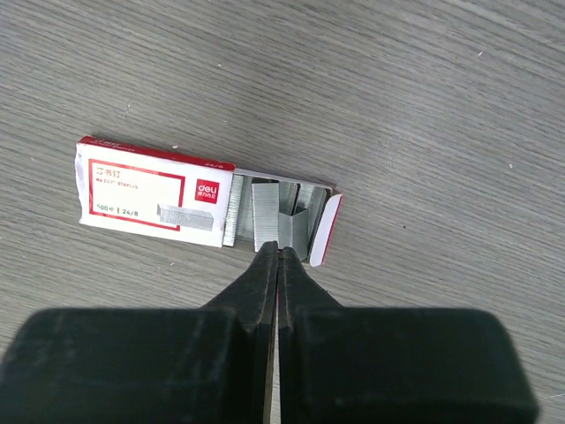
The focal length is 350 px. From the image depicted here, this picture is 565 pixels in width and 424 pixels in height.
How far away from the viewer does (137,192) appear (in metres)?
0.153

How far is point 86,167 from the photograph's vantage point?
0.148 meters

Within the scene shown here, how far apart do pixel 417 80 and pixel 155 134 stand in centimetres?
11.7

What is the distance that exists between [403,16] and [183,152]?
10.9 cm

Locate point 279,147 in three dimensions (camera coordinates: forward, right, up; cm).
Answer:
(15.7, -0.2, 2.9)

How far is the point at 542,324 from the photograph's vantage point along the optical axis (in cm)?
19.3

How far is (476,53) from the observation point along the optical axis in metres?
0.142

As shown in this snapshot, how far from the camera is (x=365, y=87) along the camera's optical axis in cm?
14.7

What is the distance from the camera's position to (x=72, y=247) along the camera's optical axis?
0.178m

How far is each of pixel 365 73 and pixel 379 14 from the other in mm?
22

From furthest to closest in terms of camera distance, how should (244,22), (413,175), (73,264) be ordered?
(73,264) > (413,175) > (244,22)

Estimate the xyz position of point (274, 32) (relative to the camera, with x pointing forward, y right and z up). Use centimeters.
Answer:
(14.0, -0.4, 7.3)

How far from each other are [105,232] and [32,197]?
38mm

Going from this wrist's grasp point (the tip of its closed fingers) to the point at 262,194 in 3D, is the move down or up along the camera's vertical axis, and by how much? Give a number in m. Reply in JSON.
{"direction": "up", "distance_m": 0.026}

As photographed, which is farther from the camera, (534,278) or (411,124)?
(534,278)

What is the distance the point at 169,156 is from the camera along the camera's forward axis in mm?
151

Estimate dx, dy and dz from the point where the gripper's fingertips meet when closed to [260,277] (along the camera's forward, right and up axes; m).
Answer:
(-0.046, -0.004, -0.002)

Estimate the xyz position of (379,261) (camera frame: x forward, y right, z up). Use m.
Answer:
(0.179, 0.049, -0.026)

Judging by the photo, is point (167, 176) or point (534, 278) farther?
point (534, 278)

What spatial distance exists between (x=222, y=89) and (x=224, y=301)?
0.098 metres

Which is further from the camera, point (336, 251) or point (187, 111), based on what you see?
point (336, 251)

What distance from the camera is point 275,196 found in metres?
0.157

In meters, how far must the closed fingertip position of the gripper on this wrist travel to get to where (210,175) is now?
0.045

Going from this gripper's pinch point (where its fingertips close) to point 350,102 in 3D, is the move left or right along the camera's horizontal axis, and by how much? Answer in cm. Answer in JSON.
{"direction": "right", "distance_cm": 3.1}

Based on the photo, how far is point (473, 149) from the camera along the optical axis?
0.157 metres

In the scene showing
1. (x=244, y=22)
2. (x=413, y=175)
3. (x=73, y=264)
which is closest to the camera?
(x=244, y=22)
